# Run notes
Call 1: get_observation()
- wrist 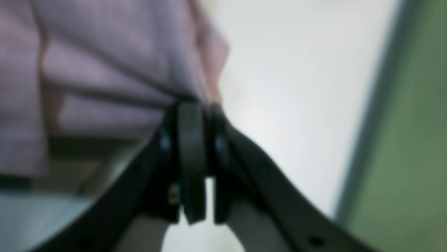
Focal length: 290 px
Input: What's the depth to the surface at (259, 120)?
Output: Approximately 16.4cm.
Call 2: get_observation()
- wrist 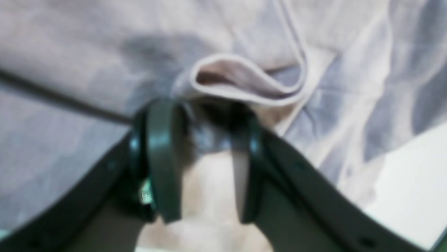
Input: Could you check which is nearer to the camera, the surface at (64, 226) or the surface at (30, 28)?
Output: The surface at (64, 226).
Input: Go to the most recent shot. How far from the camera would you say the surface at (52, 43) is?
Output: Approximately 9.3cm.
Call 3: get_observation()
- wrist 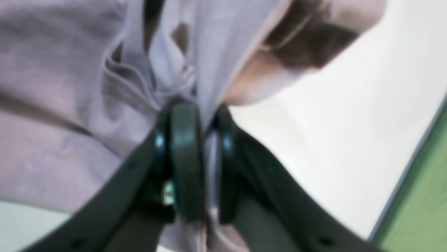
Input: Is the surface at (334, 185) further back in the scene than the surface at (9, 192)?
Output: Yes.
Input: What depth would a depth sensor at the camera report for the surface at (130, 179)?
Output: Approximately 7.6cm.
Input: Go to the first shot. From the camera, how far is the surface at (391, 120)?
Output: Approximately 19.7cm.
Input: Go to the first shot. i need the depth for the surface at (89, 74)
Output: Approximately 11.5cm.
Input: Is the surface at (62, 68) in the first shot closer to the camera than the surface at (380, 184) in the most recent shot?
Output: Yes.
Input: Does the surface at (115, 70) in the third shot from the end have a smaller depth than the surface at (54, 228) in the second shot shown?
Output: No.
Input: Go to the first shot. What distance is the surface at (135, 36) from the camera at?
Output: Approximately 11.6cm.
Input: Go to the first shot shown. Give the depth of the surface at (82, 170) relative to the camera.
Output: Approximately 12.4cm.
